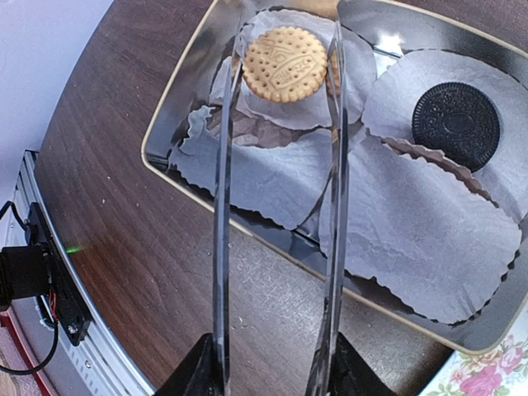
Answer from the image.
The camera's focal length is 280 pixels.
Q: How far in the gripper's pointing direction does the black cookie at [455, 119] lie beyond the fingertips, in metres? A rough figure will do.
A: ~0.05 metres
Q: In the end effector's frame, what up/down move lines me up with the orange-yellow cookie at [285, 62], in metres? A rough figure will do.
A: up by 0.10 metres
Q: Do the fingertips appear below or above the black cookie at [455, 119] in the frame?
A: below
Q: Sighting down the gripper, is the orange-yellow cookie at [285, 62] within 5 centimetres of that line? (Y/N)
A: N
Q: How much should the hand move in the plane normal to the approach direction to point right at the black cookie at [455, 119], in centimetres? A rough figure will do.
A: right by 9 centimetres, up by 8 centimetres
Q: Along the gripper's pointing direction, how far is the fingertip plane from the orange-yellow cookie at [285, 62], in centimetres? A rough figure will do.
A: ~10 centimetres
